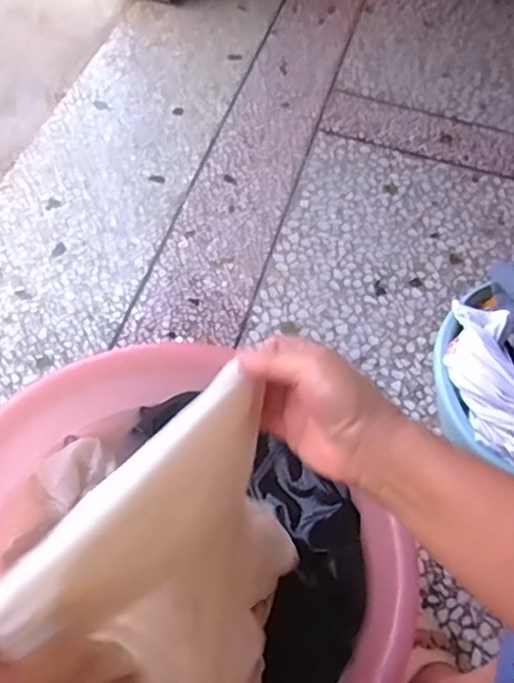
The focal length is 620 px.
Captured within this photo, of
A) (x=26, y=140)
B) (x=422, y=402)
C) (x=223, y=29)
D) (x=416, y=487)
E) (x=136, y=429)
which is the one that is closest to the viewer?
(x=416, y=487)

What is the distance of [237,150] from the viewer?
1223 mm

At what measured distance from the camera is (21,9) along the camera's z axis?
4.814 ft

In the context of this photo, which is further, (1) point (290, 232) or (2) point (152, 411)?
(1) point (290, 232)

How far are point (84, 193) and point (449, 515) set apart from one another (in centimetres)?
95.4

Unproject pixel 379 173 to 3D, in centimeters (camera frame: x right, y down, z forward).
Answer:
(23.4, -31.5, 120.7)

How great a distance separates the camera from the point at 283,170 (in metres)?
1.202

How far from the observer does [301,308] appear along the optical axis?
1007 mm

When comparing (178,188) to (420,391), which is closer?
(420,391)

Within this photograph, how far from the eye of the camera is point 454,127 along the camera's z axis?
1297 mm

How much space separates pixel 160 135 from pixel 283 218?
0.304 meters

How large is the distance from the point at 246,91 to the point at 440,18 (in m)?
0.559

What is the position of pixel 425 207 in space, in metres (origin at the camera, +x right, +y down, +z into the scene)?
(0.309, -0.242, 1.160)

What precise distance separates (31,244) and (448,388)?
701 mm

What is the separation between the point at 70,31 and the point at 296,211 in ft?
2.255

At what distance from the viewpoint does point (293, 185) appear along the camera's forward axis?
1179 mm

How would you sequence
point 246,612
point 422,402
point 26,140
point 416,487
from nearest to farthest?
point 416,487 → point 246,612 → point 422,402 → point 26,140

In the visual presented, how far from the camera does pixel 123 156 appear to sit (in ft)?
3.896

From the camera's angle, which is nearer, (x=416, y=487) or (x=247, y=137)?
(x=416, y=487)

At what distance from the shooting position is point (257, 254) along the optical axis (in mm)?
1071

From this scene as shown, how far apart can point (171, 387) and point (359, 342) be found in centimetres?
33.8

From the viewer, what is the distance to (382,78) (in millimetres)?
1382

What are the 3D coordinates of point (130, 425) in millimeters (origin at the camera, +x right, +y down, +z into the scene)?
(-159, 107, 772)
